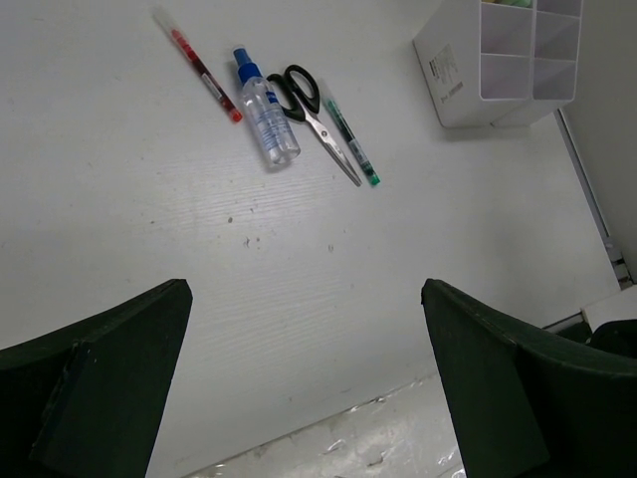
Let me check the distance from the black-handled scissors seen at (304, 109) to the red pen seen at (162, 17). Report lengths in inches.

~6.8in

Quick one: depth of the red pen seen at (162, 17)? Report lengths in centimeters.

~40.2cm

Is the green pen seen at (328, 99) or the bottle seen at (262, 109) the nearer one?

the bottle

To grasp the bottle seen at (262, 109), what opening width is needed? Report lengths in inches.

~1.5in

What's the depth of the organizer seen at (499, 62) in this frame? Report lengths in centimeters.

~48.2cm

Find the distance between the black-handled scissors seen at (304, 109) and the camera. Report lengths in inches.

~17.3in

